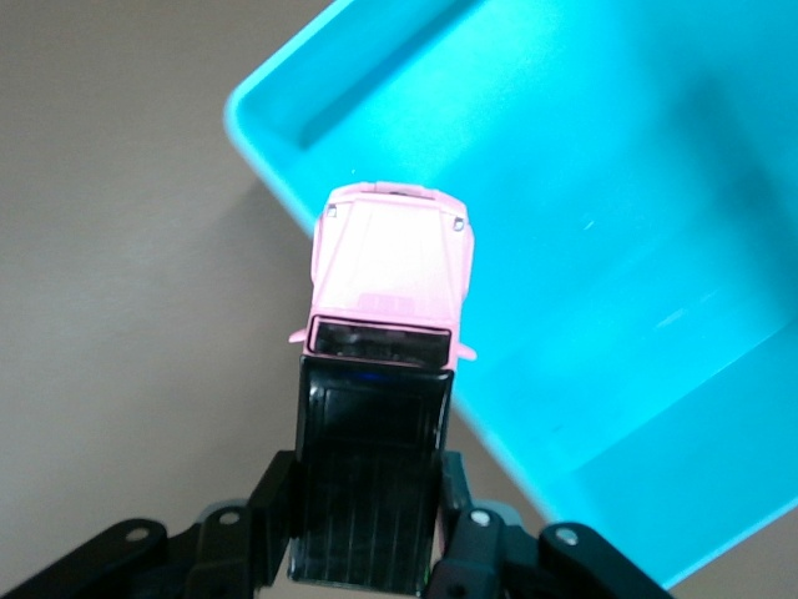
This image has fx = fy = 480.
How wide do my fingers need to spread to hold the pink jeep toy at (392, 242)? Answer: 4.7 cm
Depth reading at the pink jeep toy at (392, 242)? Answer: 14.5 cm
